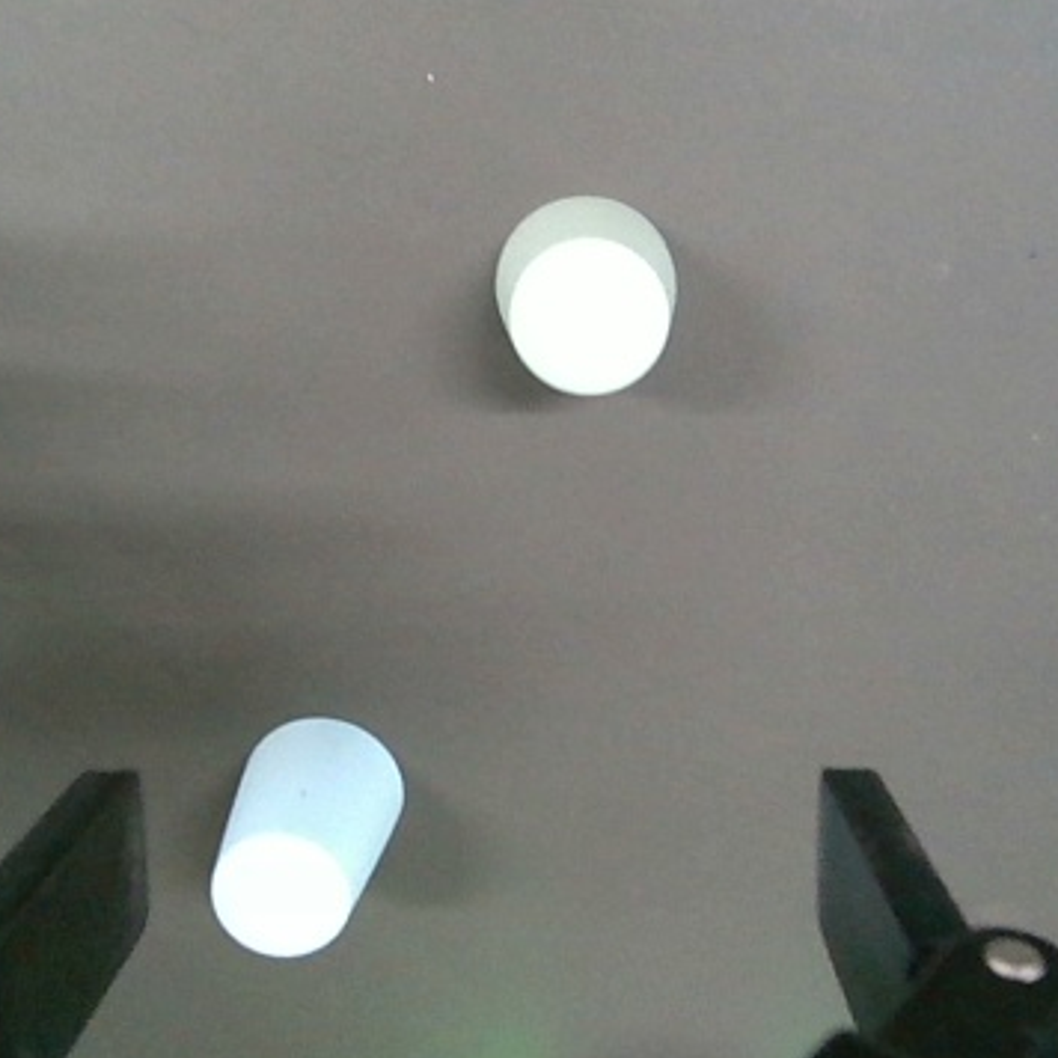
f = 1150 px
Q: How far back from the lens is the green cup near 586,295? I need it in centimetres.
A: 40.4cm.
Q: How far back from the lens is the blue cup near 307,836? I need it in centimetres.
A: 46.2cm.
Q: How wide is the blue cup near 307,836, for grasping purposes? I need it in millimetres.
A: 67mm.
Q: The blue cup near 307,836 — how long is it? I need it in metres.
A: 0.104m.
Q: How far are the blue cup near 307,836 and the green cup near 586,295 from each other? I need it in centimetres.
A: 24.6cm.
